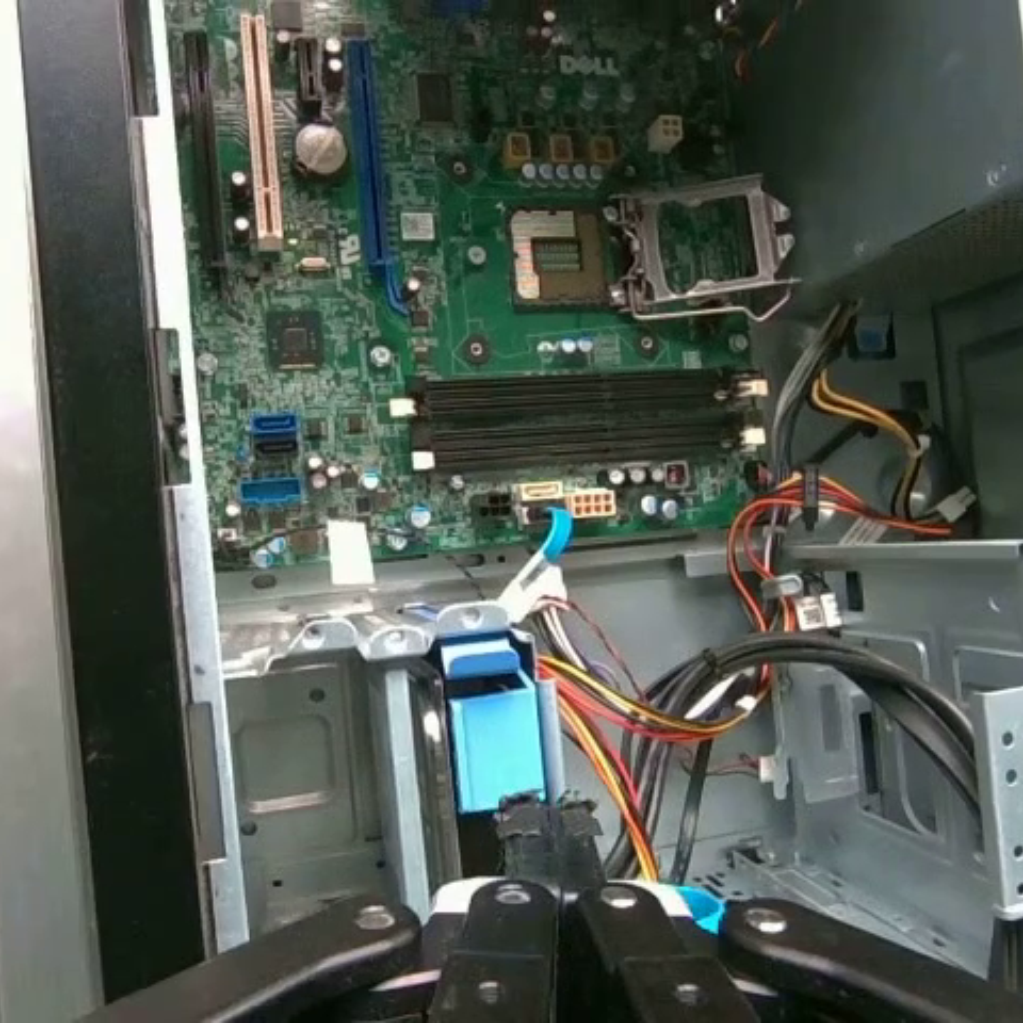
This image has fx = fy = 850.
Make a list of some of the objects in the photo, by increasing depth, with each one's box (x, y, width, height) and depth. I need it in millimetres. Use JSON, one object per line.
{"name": "blue plastic latch", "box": [441, 637, 79, 45], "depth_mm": 190}
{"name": "blue plastic latch", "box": [450, 688, 96, 126], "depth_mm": 197}
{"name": "green motherboard", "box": [170, 0, 591, 569], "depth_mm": 340}
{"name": "metal CPU socket bracket", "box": [614, 175, 181, 147], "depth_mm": 359}

